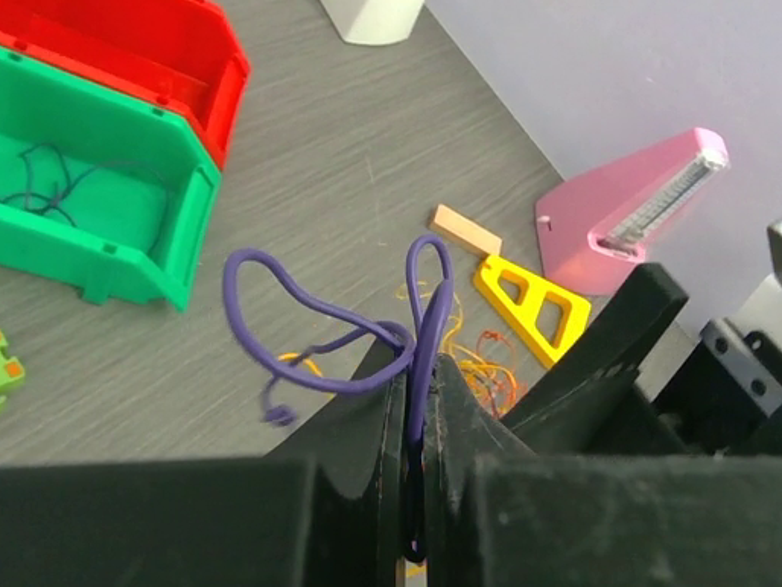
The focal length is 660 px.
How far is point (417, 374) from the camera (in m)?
0.113
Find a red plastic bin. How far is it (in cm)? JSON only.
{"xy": [66, 6], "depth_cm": 51.1}
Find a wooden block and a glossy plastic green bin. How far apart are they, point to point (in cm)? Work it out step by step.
Wooden block: at (455, 227), depth ≈ 63.9 cm
Glossy plastic green bin: at (11, 131), depth ≈ 46.1 cm
Difference in the image plane ≈ 32.5 cm
Depth difference = 63.9 - 46.1 = 17.8 cm
Distance = sqrt(difference in the image plane^2 + depth difference^2) = sqrt(32.5^2 + 17.8^2) = 37.1 cm
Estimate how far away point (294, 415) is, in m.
0.489
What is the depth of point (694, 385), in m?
0.251
